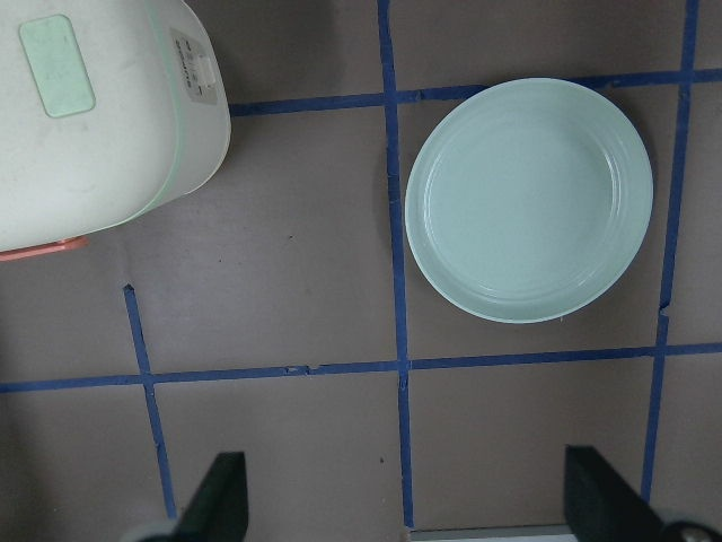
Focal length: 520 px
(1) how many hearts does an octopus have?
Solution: An octopus has three hearts.
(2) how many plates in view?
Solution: Just one.
(3) Where along the depth axis is the spot seen at (x=55, y=49), counting from the camera in cm? Roughly is fine. Reply in plain English.
Solution: The spot seen at (x=55, y=49) has a depth from the camera of 24 cm.
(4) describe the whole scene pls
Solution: Looking down at a grey-brown surface marked into a grid with blue tape. A pale green round plate sits at the upper right, and a white rounded object with a pale green panel and a sticker is partly in view at the upper left. Two dark gripper fingers show at the bottom edge.
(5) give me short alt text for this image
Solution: A pale plate and a white rounded object on a surface gridded with blue tape, seen from above a gripper.
